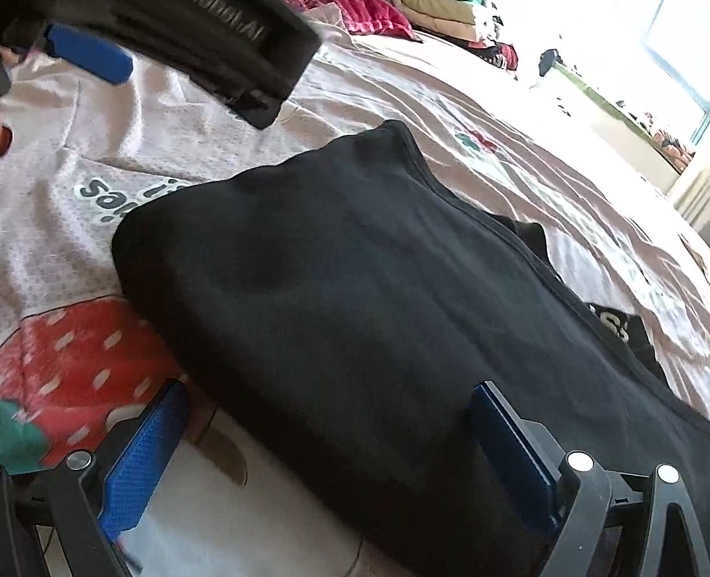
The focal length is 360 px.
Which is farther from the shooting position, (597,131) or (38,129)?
(597,131)

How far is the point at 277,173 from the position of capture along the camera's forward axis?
0.533 ft

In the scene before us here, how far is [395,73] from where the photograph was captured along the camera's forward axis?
490 millimetres

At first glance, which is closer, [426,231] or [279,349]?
[279,349]

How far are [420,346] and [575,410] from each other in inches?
3.69

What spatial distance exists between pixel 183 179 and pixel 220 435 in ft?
0.48

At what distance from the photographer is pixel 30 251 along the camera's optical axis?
4.35 inches

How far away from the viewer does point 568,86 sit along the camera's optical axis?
1955mm

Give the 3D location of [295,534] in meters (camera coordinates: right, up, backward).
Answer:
(-0.017, -0.074, -0.090)

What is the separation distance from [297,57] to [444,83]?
53.1 centimetres

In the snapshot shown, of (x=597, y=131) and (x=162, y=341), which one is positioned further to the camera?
(x=597, y=131)

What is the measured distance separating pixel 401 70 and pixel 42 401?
597mm

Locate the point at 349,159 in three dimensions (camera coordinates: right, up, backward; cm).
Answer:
(-0.2, 7.4, -20.0)

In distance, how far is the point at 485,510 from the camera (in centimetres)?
9.3

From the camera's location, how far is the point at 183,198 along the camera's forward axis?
0.414 feet

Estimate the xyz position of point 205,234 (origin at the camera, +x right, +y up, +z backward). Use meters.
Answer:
(-0.053, 0.020, -0.121)

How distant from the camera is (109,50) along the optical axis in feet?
0.39

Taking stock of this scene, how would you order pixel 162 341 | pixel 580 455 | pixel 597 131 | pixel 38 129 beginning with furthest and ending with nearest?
pixel 597 131 → pixel 38 129 → pixel 162 341 → pixel 580 455

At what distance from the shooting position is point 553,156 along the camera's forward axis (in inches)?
18.07

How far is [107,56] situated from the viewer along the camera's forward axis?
122 millimetres

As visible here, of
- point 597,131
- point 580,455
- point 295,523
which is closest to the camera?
point 580,455

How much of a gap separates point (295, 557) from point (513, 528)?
0.07 metres
